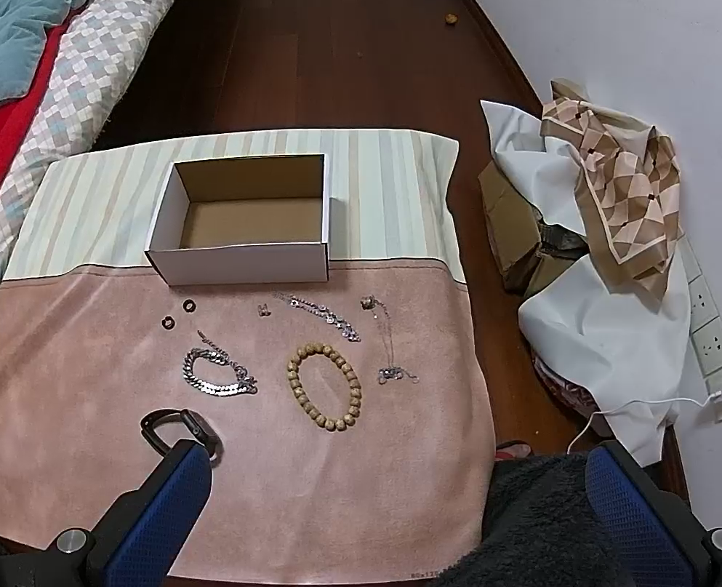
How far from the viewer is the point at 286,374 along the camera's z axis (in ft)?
1.394

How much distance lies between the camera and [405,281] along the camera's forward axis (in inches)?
18.83

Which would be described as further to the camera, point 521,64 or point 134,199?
point 521,64

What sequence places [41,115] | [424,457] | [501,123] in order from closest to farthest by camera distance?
[424,457] < [41,115] < [501,123]

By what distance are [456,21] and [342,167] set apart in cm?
147.4

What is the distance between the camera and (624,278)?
728mm

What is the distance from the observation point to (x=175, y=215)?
474 millimetres

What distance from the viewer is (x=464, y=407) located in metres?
0.419

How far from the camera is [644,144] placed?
0.745m

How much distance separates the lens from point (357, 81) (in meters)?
1.370

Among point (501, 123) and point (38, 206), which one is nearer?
point (38, 206)

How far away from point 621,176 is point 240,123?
1047 millimetres

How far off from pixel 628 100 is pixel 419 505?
37.28 inches

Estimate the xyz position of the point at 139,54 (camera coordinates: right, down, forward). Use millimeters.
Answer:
(-480, -510, 772)

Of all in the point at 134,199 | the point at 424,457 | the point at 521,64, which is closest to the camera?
the point at 424,457

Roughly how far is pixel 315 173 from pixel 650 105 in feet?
2.465

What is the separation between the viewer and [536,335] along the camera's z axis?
83.0 cm

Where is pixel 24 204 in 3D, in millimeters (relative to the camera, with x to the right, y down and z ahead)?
(-495, -136, 511)

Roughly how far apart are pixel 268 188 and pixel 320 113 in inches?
34.74

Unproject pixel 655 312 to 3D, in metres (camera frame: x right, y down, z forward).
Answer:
(0.558, 0.030, 0.721)

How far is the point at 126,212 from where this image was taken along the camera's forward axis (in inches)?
19.79

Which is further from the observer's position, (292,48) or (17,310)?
(292,48)

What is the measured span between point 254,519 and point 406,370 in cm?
20.3
